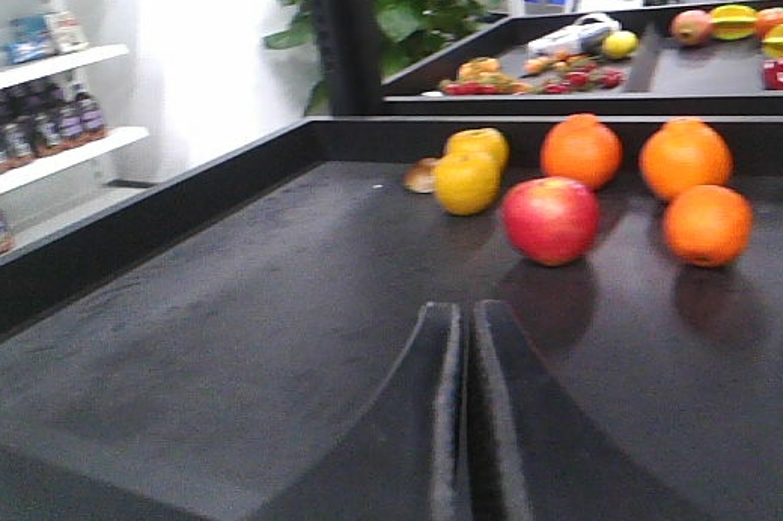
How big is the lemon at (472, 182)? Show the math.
Physical size ≈ 7.9 cm
Edge pixels: (434, 182), (499, 182)
Size in pixels = 499 − 434 = 65 px
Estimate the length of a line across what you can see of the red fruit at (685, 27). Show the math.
Physical size ≈ 8.5 cm
Edge pixels: (670, 27), (712, 27)
Size in pixels = 712 − 670 = 42 px
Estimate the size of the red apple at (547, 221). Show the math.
Physical size ≈ 9.4 cm
Edge pixels: (503, 221), (598, 221)
Size in pixels = 598 − 503 = 95 px
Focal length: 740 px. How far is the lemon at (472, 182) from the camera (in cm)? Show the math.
Distance from the camera = focal length × physical size ÷ size in pixels = 740 × 7.9 ÷ 65 = 89.9 cm
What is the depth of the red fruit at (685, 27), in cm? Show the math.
Distance from the camera = focal length × physical size ÷ size in pixels = 740 × 8.5 ÷ 42 = 149.8 cm
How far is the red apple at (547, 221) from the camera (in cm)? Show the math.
Distance from the camera = focal length × physical size ÷ size in pixels = 740 × 9.4 ÷ 95 = 73.2 cm
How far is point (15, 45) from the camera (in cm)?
257.0
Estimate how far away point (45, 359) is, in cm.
71.8
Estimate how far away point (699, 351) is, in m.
0.591
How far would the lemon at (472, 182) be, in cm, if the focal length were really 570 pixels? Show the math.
Distance from the camera = focal length × physical size ÷ size in pixels = 570 × 7.9 ÷ 65 = 69.3 cm
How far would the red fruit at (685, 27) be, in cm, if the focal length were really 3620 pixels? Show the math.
Distance from the camera = focal length × physical size ÷ size in pixels = 3620 × 8.5 ÷ 42 = 732.6 cm
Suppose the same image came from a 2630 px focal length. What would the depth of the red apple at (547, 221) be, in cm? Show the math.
Distance from the camera = focal length × physical size ÷ size in pixels = 2630 × 9.4 ÷ 95 = 260.2 cm
